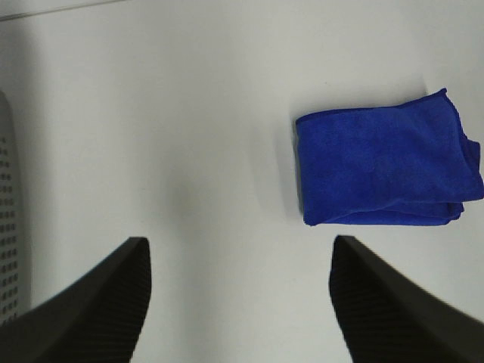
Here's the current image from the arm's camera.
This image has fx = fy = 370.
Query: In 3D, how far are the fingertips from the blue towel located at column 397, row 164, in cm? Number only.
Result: 29.1
